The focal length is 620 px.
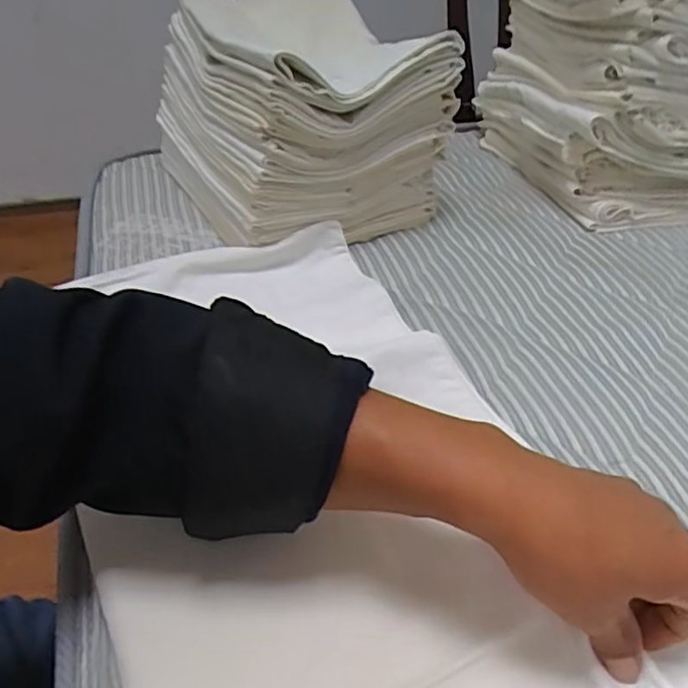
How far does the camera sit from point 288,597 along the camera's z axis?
32.8cm

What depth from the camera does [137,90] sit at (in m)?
0.537

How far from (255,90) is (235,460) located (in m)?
0.250

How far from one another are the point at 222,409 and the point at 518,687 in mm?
199

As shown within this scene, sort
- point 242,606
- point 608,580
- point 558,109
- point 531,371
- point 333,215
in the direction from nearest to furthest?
1. point 608,580
2. point 242,606
3. point 531,371
4. point 333,215
5. point 558,109

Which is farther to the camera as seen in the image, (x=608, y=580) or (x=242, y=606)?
(x=242, y=606)

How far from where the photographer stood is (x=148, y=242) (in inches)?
21.13

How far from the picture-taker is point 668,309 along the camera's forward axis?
20.43 inches

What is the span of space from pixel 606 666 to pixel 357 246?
0.361 meters

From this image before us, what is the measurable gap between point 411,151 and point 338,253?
104 mm

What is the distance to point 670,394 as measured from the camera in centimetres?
45.7

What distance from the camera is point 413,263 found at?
536 millimetres

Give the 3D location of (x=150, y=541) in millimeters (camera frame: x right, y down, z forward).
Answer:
(-118, 121, 385)

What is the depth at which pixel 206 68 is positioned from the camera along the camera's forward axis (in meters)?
0.453

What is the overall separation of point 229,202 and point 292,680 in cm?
33.9

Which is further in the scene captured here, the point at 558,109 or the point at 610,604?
the point at 558,109

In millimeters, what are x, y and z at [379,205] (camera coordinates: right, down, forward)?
(31, -122, 544)

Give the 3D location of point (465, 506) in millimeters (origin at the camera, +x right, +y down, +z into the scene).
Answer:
(54, 72, 276)

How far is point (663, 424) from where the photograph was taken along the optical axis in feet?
1.433

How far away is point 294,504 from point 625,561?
0.500ft

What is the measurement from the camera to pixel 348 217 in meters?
0.529

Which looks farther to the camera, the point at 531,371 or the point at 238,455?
the point at 531,371

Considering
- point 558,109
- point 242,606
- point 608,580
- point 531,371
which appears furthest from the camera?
point 558,109
